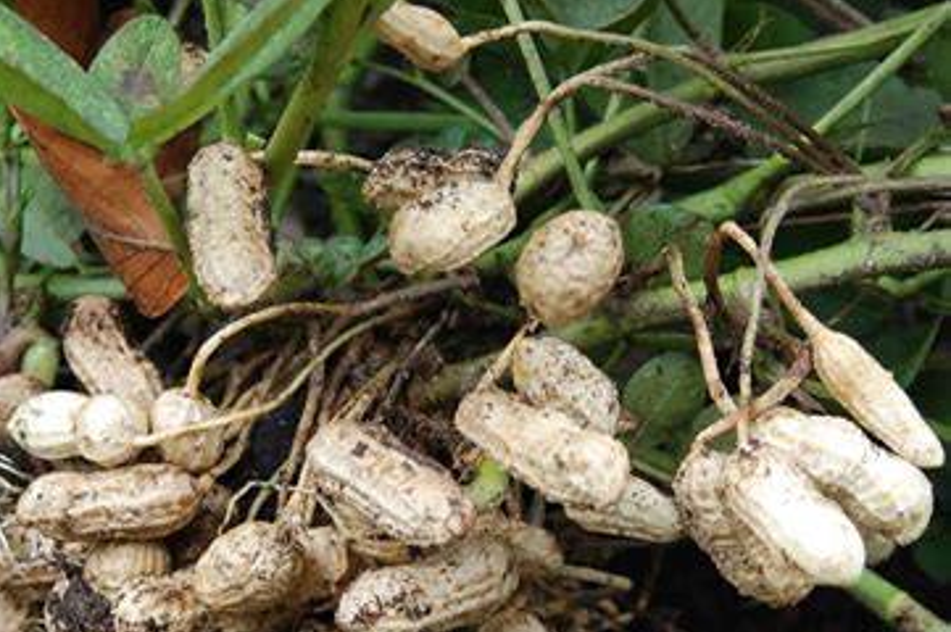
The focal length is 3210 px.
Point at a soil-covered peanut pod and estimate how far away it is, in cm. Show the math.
Pixel: (111, 501)
Endpoints: (17, 509), (201, 496)
Span in pixels = sqrt((201 - 17)^2 + (509 - 496)^2) = 184 px
Real span: about 3.7 cm
Depth = focal length * real span / span in pixels = 3210 * 3.7 / 184 = 64.5 cm
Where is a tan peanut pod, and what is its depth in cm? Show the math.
Pixel: (428, 593)
Endpoints: (341, 625), (512, 564)
Span in pixels = sqrt((512 - 341)^2 + (625 - 564)^2) = 182 px
Real span: about 3.6 cm
Depth = focal length * real span / span in pixels = 3210 * 3.6 / 182 = 63.5 cm
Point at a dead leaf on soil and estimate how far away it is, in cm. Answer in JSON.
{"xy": [88, 167], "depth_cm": 66.2}
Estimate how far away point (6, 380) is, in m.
0.68
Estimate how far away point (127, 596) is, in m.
0.65
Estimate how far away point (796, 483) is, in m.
0.58
